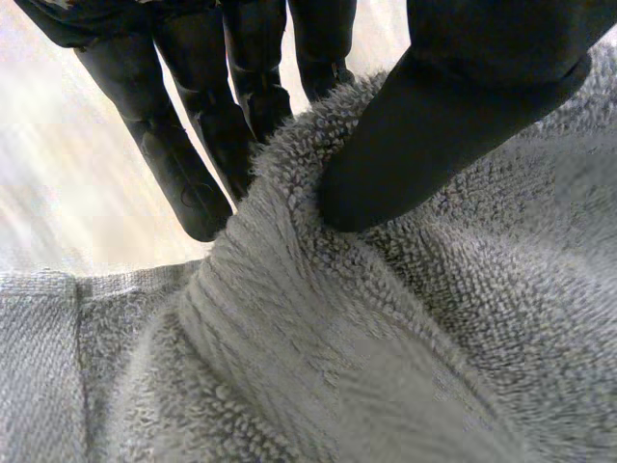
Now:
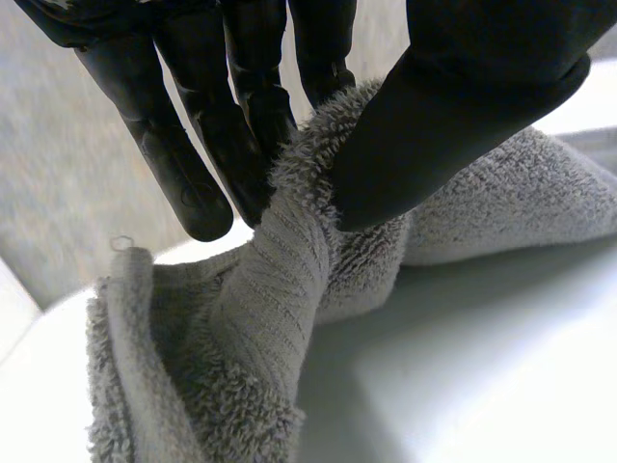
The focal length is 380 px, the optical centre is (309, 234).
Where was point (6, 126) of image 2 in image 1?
[73, 251]
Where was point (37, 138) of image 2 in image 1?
[104, 259]
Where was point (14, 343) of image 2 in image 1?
out of view
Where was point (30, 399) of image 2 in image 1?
out of view
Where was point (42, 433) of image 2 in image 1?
out of view
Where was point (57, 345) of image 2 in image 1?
out of view
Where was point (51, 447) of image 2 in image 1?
out of view
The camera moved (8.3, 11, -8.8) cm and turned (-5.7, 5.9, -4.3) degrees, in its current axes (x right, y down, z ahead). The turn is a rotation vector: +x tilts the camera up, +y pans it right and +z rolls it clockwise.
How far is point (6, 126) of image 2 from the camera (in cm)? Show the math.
In image 1: (73, 251)
Lens distortion: small
Corrected for the turn = (73, 251) rotated by (5.7, -5.9, 4.3) degrees = (15, 192)
Shift in y = 192 − 126 = 66 px
Pixels from centre = 192 − 234 = -42 px
Depth = (focal length × move down − pixels from centre × move ahead) ÷ shift = (380 × 11 − (-42) × (-8.8)) ÷ 66 = (4180 − 369.6) ÷ 66 = 3810.4 ÷ 66 = 57.7 cm
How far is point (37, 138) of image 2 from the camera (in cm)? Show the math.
In image 1: (104, 259)
Lens distortion: small
Corrected for the turn = (104, 259) rotated by (5.7, -5.9, 4.3) degrees = (50, 204)
Shift in y = 204 − 138 = 66 px
Pixels from centre = 204 − 234 = -30 px
Depth = (focal length × move down − pixels from centre × move ahead) ÷ shift = (380 × 11 − (-30) × (-8.8)) ÷ 66 = (4180 − 264) ÷ 66 = 3916 ÷ 66 = 59.3 cm
